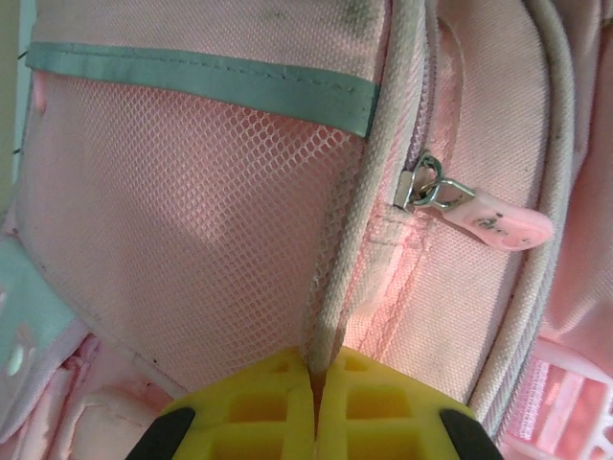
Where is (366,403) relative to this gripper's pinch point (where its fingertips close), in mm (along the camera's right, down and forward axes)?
(10, -1, -22)

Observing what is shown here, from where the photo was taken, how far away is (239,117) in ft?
0.302

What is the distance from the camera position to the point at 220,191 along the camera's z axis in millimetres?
97

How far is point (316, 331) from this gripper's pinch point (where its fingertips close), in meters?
0.017

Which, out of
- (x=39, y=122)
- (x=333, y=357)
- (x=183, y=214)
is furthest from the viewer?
(x=39, y=122)

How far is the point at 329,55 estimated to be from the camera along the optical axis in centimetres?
7.9

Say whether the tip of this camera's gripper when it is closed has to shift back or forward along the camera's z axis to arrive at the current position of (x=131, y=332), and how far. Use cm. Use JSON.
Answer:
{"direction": "forward", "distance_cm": 3.0}

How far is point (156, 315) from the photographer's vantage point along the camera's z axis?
11.5 cm

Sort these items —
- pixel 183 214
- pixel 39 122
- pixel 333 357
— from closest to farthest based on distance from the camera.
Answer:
1. pixel 333 357
2. pixel 183 214
3. pixel 39 122

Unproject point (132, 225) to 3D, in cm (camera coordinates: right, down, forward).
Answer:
(-5.3, -0.2, 11.7)

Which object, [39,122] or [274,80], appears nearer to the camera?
[274,80]

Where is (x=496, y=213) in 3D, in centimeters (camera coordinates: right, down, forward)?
(4.4, -0.4, 8.6)

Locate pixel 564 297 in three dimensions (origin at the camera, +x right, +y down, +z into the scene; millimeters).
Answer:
(77, 19, 112)

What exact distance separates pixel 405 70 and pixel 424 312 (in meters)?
0.059

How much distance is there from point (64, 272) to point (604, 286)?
0.180 metres

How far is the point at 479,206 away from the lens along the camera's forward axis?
8.5 centimetres

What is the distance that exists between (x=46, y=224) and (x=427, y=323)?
0.148 meters

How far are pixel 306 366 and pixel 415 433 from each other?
0.027 meters

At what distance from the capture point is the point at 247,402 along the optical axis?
7.1 cm

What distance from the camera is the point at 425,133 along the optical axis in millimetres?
87

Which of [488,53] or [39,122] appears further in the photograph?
[39,122]

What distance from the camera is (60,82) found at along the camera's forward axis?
5.28 inches

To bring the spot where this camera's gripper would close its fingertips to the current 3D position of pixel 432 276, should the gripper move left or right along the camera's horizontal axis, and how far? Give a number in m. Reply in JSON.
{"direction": "right", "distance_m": 0.031}

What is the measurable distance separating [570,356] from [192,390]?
11.2 centimetres

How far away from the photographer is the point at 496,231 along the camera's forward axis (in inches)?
3.50

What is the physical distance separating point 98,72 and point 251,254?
0.079m
